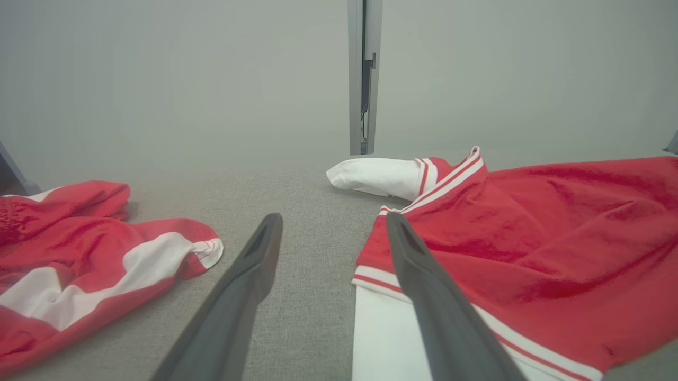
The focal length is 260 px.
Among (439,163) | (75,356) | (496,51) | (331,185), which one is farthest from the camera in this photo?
(496,51)

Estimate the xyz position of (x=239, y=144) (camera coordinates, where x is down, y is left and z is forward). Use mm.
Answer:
(-157, 277, 717)

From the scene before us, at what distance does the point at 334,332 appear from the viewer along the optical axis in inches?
7.10

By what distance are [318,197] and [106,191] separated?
0.826 feet

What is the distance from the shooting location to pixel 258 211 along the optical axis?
302 millimetres

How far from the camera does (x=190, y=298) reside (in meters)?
0.206

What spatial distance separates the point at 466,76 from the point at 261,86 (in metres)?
0.522

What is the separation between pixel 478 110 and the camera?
708mm

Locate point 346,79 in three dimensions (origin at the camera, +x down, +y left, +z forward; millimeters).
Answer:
(-304, -17, 646)

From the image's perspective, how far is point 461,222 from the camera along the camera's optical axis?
23.7 centimetres

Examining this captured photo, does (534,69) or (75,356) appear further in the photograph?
(534,69)

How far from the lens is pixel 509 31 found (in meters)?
0.605

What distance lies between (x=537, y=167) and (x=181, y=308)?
393 millimetres

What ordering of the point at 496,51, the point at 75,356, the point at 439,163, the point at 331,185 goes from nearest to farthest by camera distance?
the point at 75,356, the point at 439,163, the point at 331,185, the point at 496,51

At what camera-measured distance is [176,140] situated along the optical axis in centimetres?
69.9

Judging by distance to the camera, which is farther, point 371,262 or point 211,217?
point 211,217

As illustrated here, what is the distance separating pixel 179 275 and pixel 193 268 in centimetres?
1.3

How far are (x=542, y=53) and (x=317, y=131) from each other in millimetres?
609

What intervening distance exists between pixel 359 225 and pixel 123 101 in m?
0.729

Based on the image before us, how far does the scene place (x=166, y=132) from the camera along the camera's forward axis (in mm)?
684

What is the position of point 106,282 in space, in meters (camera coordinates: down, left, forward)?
(0.069, 0.197, 0.211)

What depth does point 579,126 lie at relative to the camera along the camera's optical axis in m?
0.739

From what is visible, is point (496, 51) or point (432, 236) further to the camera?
point (496, 51)
